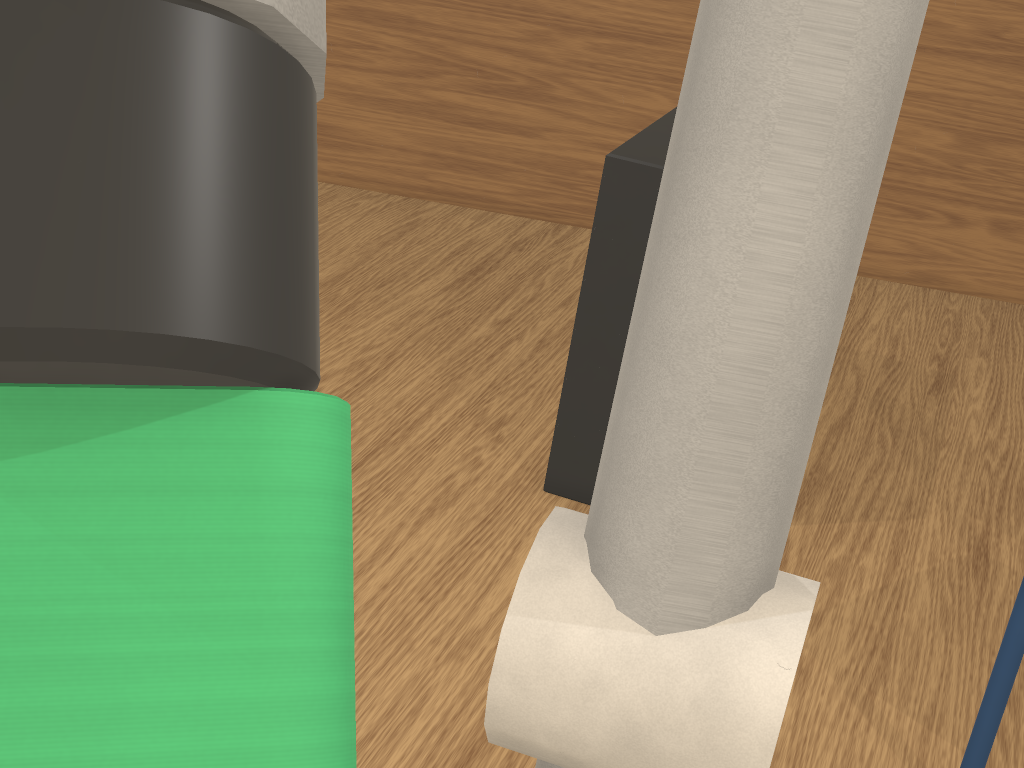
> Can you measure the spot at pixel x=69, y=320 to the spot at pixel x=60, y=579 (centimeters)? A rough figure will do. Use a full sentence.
The segment joining the spot at pixel x=69, y=320 and the spot at pixel x=60, y=579 has a length of 3 cm.
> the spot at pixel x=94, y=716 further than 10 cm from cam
Yes.
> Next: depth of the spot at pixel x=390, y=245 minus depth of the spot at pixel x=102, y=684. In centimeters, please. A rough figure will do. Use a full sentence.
Along the viewing axis, the spot at pixel x=390, y=245 lies beyond the spot at pixel x=102, y=684 by 349 cm.
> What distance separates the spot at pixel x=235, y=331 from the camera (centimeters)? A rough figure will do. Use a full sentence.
The range from the camera to the spot at pixel x=235, y=331 is 17 cm.
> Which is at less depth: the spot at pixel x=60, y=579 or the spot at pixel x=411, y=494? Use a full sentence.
Of the spot at pixel x=60, y=579 and the spot at pixel x=411, y=494, the shallower in depth is the spot at pixel x=60, y=579.
